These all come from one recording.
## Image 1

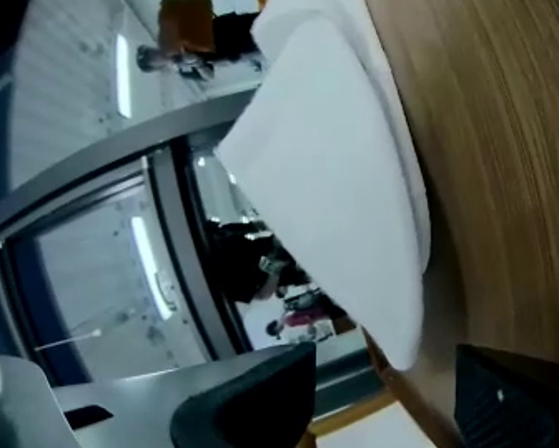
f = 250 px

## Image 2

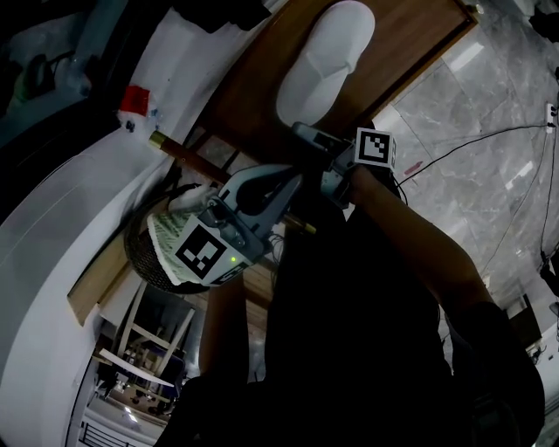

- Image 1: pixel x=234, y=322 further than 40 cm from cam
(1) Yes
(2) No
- 1
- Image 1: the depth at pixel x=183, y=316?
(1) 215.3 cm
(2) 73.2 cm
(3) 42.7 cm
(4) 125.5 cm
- 2
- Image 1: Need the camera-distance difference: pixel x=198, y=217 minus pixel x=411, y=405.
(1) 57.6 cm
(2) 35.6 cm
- 1
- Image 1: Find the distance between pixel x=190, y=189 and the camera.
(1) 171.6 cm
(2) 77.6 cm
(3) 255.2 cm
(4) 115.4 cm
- 2
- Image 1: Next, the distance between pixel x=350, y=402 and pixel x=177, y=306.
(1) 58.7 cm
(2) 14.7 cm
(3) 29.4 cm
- 1
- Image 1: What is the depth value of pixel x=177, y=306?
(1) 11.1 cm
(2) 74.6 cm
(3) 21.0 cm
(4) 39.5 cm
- 2
